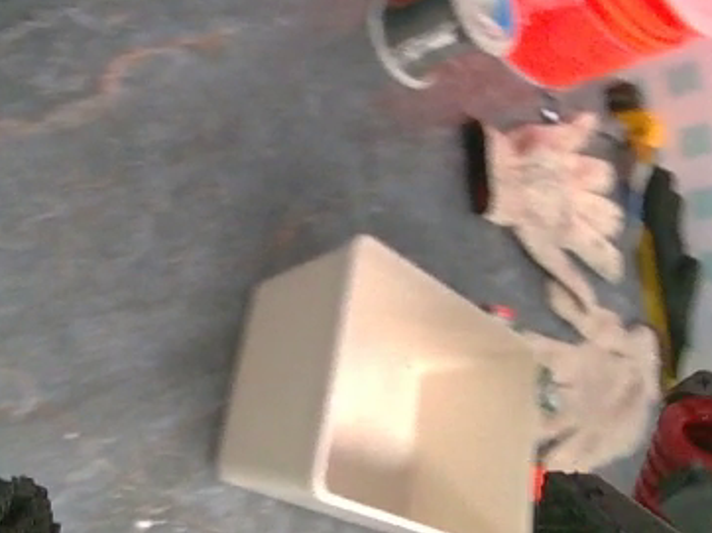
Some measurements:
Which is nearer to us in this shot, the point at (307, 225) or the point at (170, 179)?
The point at (170, 179).
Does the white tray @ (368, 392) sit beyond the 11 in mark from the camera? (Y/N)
Y.
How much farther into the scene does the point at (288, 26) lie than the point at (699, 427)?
Approx. 8.1 in.
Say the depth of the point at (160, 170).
Approx. 13.2 in.
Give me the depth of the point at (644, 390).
Approx. 25.7 in.
